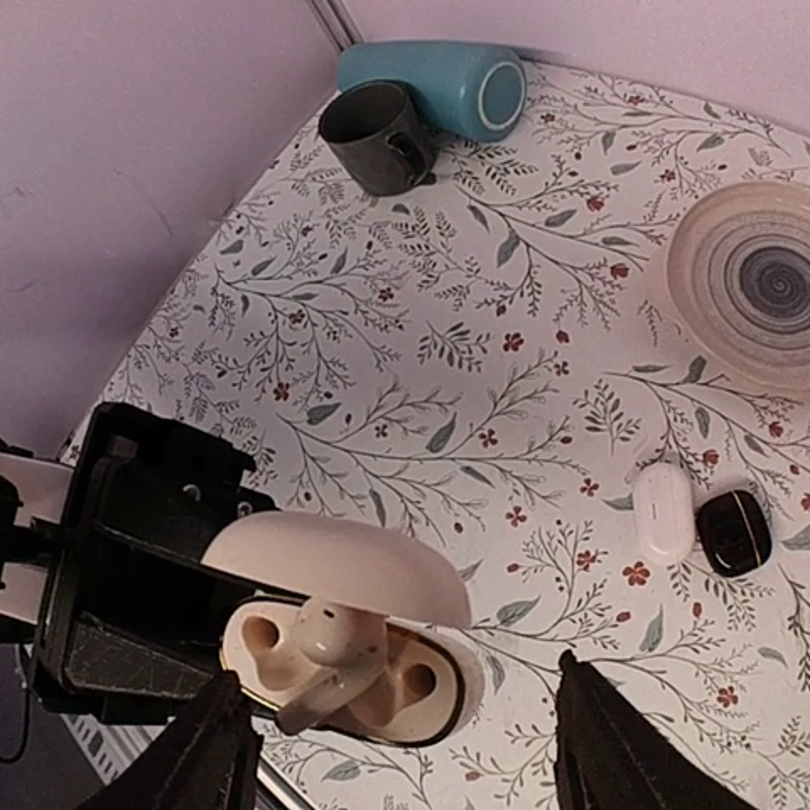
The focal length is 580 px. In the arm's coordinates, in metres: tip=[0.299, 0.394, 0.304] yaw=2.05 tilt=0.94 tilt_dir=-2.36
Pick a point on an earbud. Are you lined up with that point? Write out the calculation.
Earbud: at (338, 637)
Where the gripper would land if it went straight down: (408, 695)
Error right in the image: about -0.009 m
Error up in the image: about 0.011 m
Image right, in the arm's axes = (cos(yaw), sin(yaw)) = (cos(2.05), sin(2.05)) = (-0.461, 0.887)
Image up, in the arm's axes = (-sin(yaw), cos(yaw)) = (-0.887, -0.461)
Move = error right * image right + error up * image up = -0.009 * (-0.461, 0.887) + 0.011 * (-0.887, -0.461) = (-0.006, -0.013) m
Target = tip + move = (0.299, 0.394) + (-0.006, -0.013) = (0.293, 0.381) m
Distance to move = sqrt((-0.006)^2 + (-0.013)^2) = 0.014 m
Lined up (within 0.02 m)? 0.014 < 0.02, so yes
